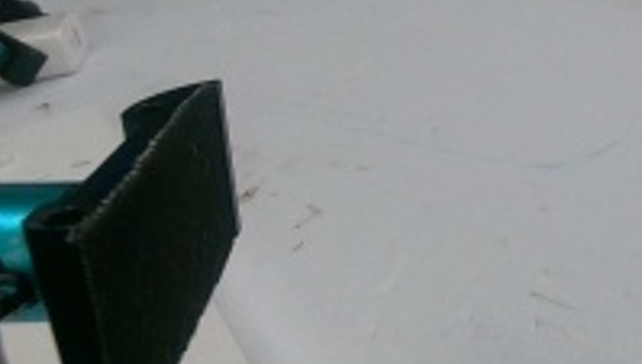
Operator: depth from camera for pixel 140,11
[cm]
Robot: 53.6 centimetres
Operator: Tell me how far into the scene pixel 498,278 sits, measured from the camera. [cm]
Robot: 21.0 centimetres
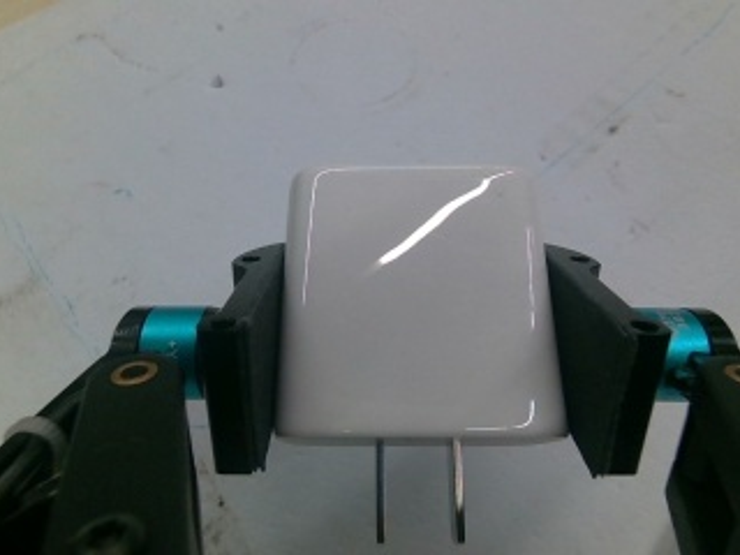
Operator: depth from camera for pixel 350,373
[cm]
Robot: 7.7 centimetres
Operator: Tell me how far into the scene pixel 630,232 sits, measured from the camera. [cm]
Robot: 16.3 centimetres
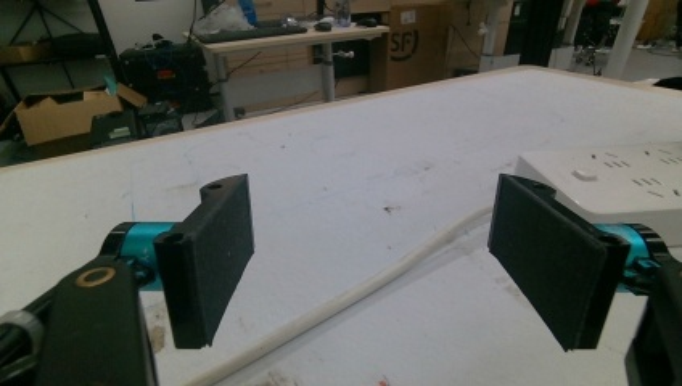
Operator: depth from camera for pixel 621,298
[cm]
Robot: 18.4 centimetres
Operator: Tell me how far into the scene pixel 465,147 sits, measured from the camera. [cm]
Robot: 35.1 centimetres
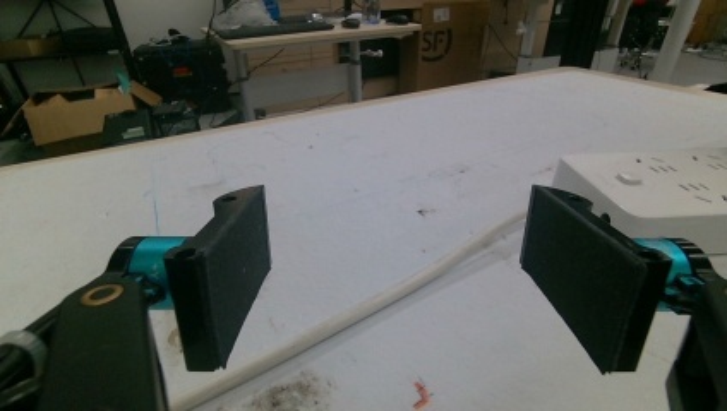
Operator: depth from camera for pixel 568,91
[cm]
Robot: 52.3 centimetres
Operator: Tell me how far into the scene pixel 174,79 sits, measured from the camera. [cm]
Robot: 232.5 centimetres
